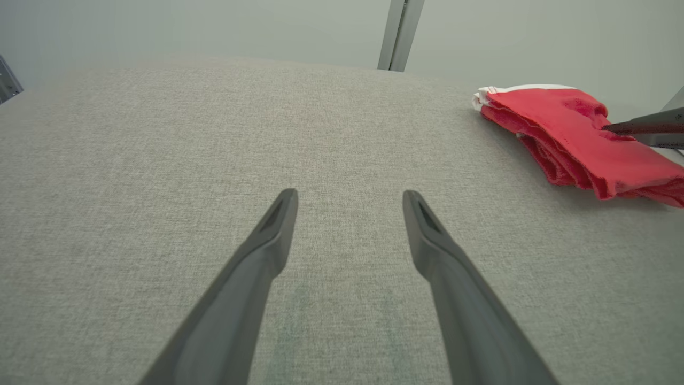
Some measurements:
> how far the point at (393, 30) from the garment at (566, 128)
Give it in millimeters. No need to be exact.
around 537 mm
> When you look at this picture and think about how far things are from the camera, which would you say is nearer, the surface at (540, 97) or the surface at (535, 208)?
the surface at (535, 208)
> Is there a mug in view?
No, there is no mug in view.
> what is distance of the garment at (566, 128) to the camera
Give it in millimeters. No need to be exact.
around 219 mm
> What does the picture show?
Two gripper fingers point over a grey fabric-covered surface, with a folded red cloth with a white edge at the upper right, touched by another dark tool.
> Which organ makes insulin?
The pancreas.
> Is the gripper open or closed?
It is open.
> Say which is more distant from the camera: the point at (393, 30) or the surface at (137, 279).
the point at (393, 30)
